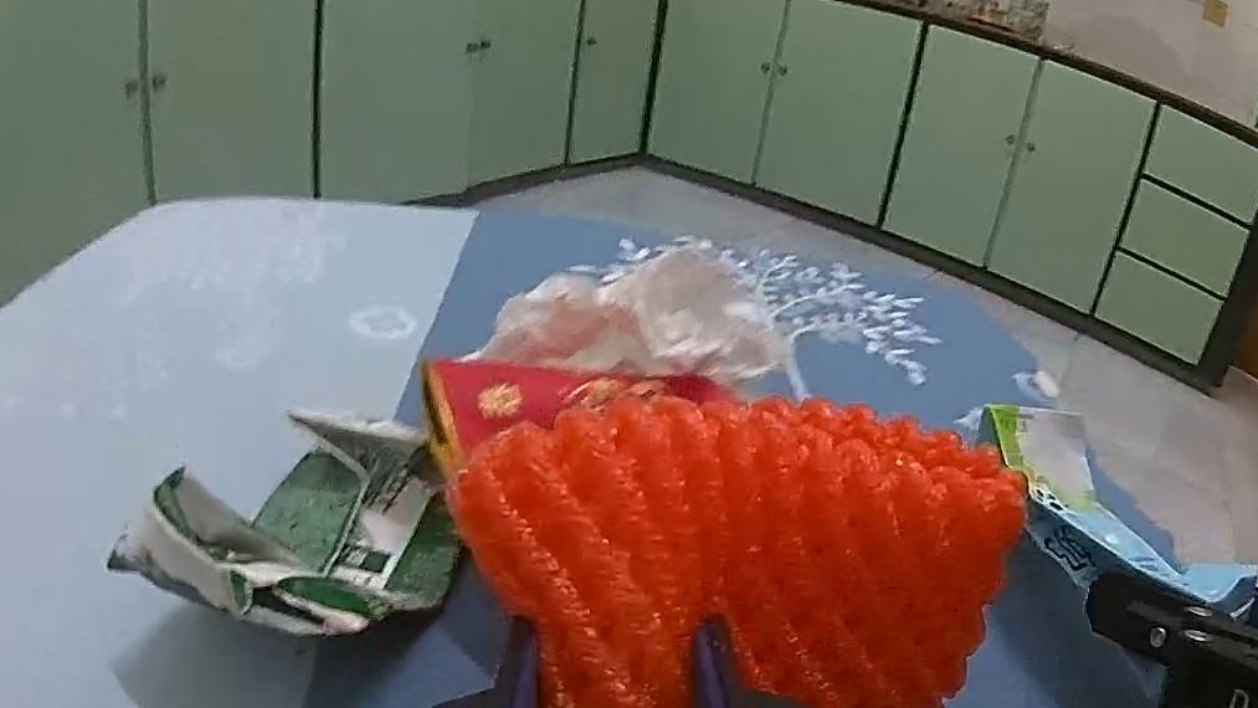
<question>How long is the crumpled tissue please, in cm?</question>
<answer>8.0 cm.</answer>
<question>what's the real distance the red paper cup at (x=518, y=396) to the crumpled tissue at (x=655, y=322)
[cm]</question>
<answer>4.6 cm.</answer>
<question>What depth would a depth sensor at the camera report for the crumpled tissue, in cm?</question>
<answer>22.0 cm.</answer>
